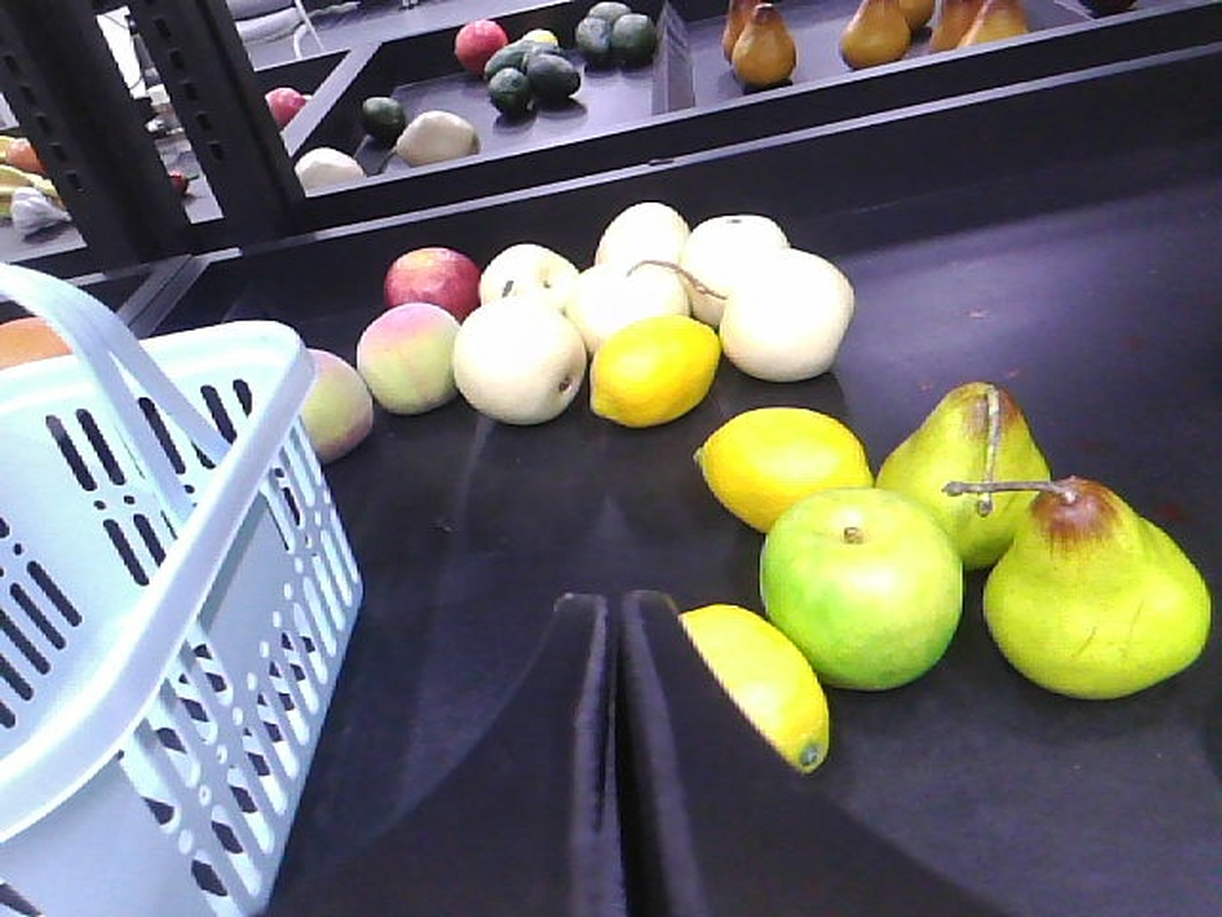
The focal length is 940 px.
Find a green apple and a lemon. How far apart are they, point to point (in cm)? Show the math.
Green apple: at (863, 585), depth: about 35.8 cm
Lemon: at (762, 677), depth: about 35.1 cm
Offset across the image: about 5.1 cm
Depth offset = 35.8 - 35.1 = 0.7 cm
Straight-line distance = sqrt(offset across the image^2 + depth offset^2) = sqrt(5.1^2 + 0.7^2) = 5.1 cm
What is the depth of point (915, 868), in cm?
6.3
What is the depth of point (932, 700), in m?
0.386
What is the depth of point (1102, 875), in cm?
31.6
